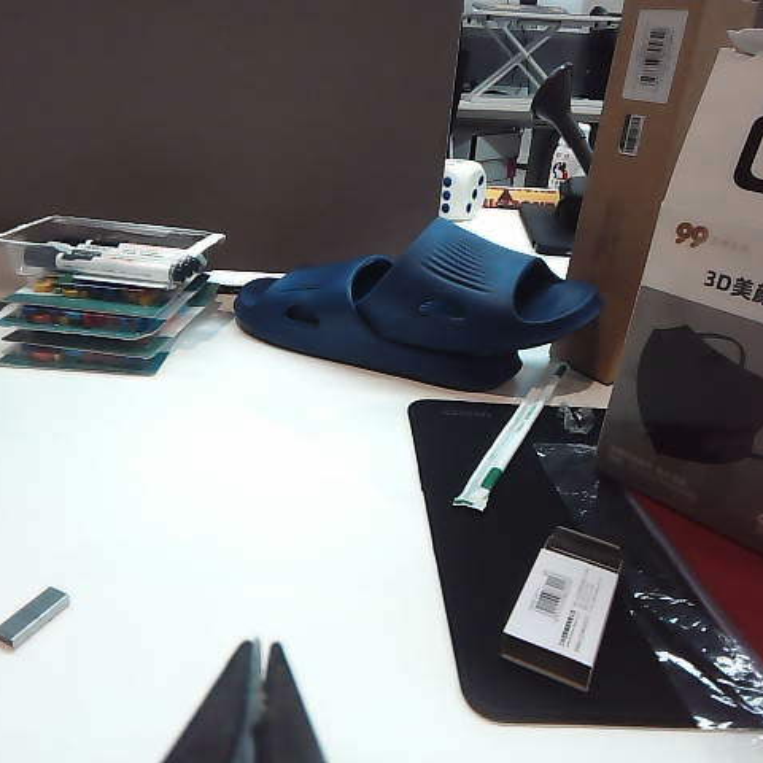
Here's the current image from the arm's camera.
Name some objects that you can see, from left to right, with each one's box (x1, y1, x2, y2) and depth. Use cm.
1. blue slipper: [235, 256, 521, 391]; 62.0 cm
2. blue slipper: [358, 219, 601, 354]; 55.7 cm
3. black mat: [409, 401, 695, 726]; 38.3 cm
4. white dice: [439, 159, 486, 221]; 113.0 cm
5. pen: [453, 362, 567, 510]; 45.3 cm
6. brown cardboard box: [555, 0, 758, 383]; 51.3 cm

